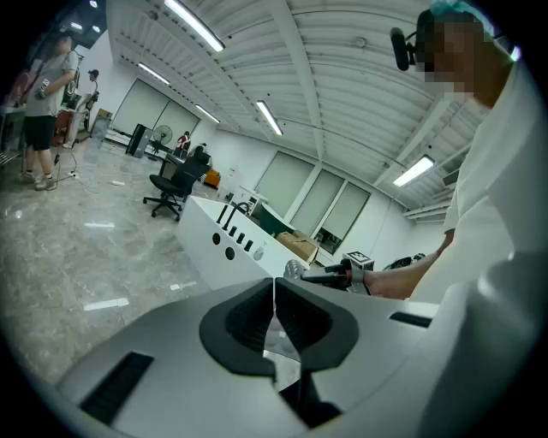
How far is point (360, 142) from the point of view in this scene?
2.12 meters

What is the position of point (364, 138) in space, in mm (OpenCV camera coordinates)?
(1747, -1513, 1951)

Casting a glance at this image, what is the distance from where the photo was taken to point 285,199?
4.14m

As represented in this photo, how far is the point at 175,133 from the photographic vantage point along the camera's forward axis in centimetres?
411.6

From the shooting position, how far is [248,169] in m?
4.66

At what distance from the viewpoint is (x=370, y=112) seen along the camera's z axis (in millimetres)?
1355

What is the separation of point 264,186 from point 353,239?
3282mm

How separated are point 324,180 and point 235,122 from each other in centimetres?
408.0

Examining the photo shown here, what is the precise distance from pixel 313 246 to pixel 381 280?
2.19 meters

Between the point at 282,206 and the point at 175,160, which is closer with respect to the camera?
the point at 175,160

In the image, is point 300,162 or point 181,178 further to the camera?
point 300,162

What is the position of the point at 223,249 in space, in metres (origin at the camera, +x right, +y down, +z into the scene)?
(-0.423, 0.276, 1.041)

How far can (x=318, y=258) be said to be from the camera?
3.56 m

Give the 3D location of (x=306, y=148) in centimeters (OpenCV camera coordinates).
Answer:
(107.5, -217.7, 375.7)

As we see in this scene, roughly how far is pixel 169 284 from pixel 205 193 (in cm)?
355.8

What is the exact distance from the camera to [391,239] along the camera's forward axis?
2.75m

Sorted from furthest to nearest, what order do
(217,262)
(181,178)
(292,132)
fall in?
(292,132) → (181,178) → (217,262)

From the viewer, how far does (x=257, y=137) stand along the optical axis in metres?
4.50

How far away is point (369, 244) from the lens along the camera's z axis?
3004 mm

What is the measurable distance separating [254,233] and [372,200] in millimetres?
3463

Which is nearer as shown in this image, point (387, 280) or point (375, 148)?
point (387, 280)

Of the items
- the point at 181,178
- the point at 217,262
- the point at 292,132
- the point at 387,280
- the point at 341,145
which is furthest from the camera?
the point at 292,132

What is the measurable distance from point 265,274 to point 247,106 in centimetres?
379.5
